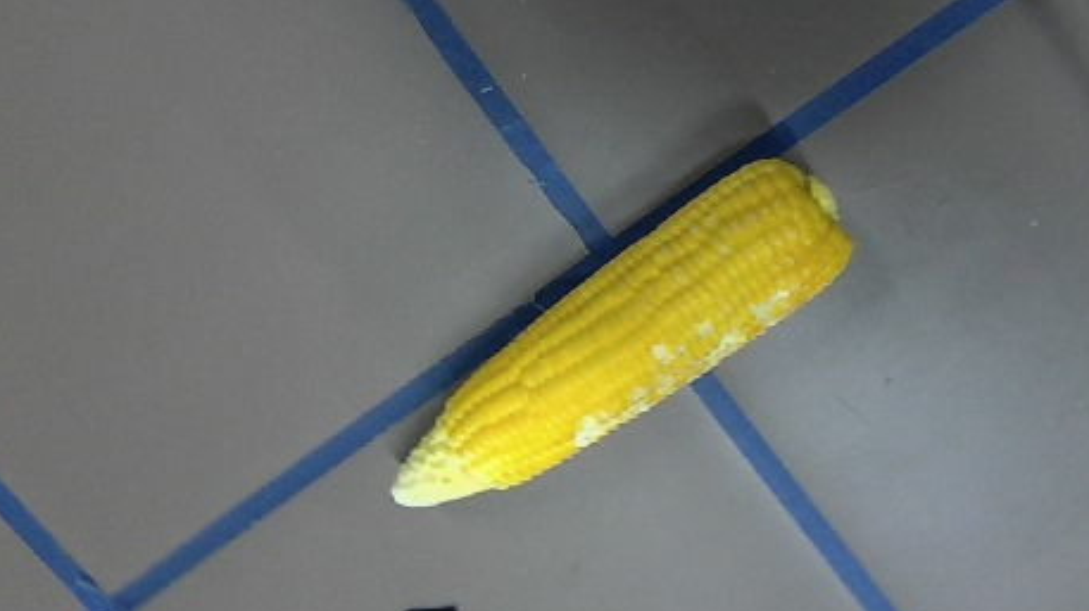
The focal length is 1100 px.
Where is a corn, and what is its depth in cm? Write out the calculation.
Pixel: (754, 248)
Endpoints: (395, 498), (830, 194)
Size in the image = √((830 − 395)² + (498 − 194)²) = 531 px
Actual size ≈ 18.5 cm
Distance = focal length × actual size / size in the image = 1100 × 18.5 / 531 = 38.3 cm
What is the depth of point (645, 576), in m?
0.424
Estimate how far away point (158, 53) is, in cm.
37.9
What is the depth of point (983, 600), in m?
0.431
